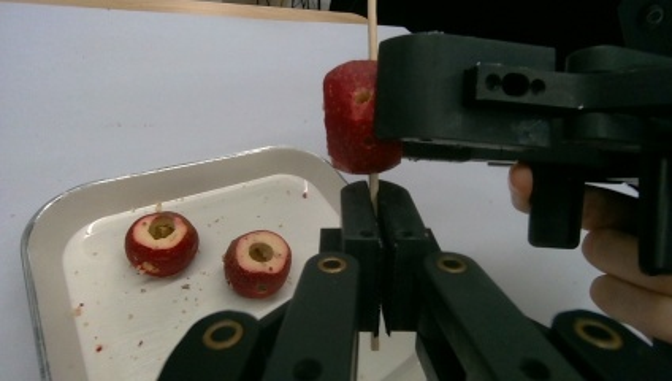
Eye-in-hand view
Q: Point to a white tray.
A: (119, 191)
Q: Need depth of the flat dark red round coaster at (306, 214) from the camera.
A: I'd need a view that shows the flat dark red round coaster, and this one doesn't.
